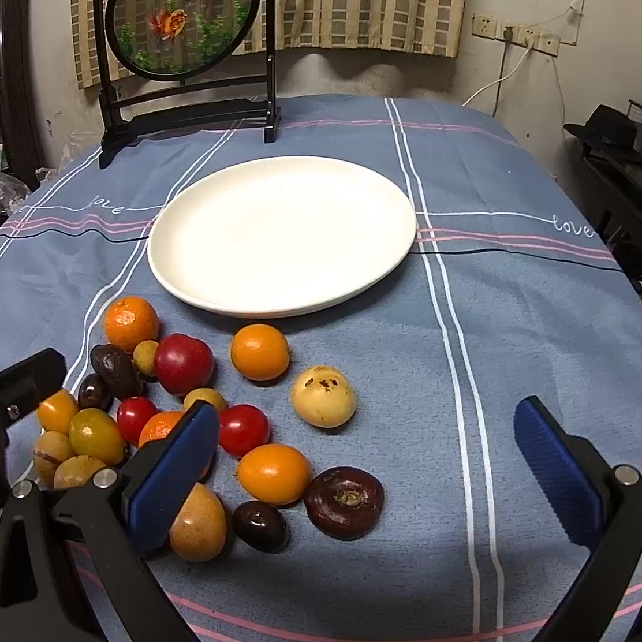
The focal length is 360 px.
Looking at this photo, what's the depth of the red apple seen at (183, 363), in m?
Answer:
~0.199 m
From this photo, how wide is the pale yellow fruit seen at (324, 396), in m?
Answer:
~0.040 m
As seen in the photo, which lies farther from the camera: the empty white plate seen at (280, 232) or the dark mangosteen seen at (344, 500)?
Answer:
the empty white plate
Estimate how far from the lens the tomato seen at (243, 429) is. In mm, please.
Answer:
~180 mm
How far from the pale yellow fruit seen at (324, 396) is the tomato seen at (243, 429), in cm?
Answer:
~5.0 cm
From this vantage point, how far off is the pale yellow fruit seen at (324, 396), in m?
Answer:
~0.190 m
